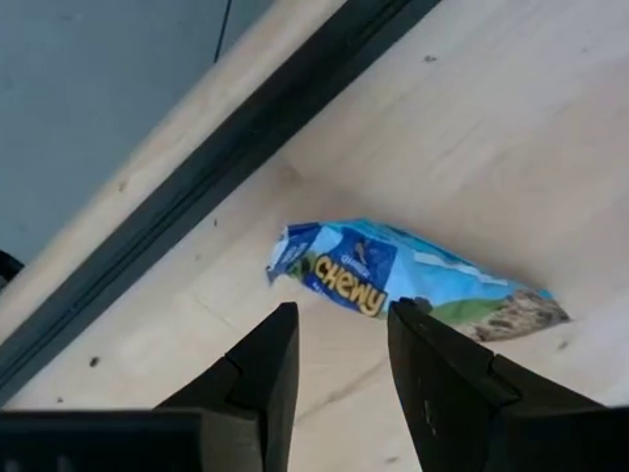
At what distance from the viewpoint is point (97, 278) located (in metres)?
0.172

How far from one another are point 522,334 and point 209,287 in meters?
0.139

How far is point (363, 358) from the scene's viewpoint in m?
0.219

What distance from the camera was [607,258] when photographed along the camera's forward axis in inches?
7.56

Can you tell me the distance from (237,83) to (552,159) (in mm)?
128

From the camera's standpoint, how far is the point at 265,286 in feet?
0.643

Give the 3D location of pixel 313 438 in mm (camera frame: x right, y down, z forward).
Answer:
(-1, 117, 242)

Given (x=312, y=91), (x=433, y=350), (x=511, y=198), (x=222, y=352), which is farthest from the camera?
(x=222, y=352)

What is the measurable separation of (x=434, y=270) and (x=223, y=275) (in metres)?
0.092

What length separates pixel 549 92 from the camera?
0.535ft

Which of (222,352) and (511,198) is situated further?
(222,352)

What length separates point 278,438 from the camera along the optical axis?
7.4 centimetres

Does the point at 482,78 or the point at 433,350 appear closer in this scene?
the point at 433,350

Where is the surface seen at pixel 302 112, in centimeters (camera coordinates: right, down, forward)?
(-0.5, -4.5, 15.3)

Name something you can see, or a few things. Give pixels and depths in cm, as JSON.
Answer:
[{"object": "blue-wrapped granola bar", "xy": [416, 278], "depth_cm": 16.4}]

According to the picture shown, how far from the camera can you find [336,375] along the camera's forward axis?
0.223 metres

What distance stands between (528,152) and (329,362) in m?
0.134

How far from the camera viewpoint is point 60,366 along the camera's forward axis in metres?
0.214
